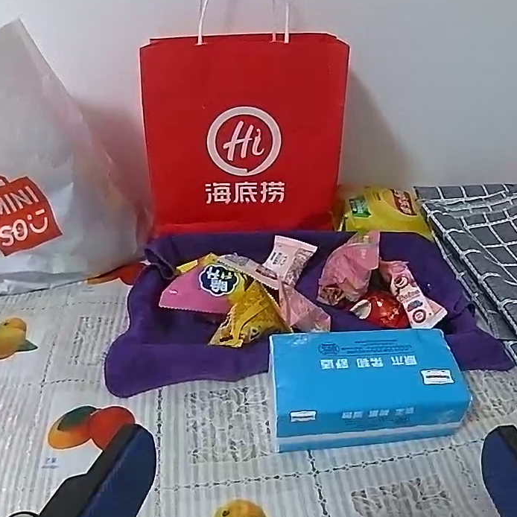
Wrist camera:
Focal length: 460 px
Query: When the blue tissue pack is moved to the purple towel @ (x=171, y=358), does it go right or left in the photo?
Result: left
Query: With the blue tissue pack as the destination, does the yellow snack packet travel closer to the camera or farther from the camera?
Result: closer
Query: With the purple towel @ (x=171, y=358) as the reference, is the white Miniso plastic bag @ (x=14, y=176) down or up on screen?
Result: up
